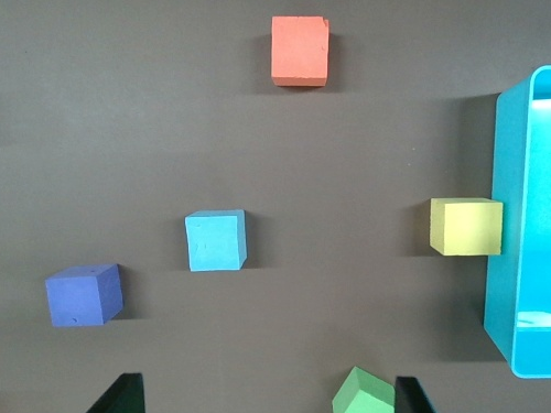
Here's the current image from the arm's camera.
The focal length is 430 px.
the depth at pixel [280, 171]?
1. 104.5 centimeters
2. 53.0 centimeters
2
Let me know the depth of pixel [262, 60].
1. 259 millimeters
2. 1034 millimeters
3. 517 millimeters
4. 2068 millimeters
3
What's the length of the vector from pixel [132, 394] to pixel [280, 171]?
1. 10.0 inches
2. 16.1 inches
2
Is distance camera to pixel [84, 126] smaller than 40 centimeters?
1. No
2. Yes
1
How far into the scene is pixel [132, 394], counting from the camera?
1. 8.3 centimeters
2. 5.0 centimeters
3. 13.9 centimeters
3
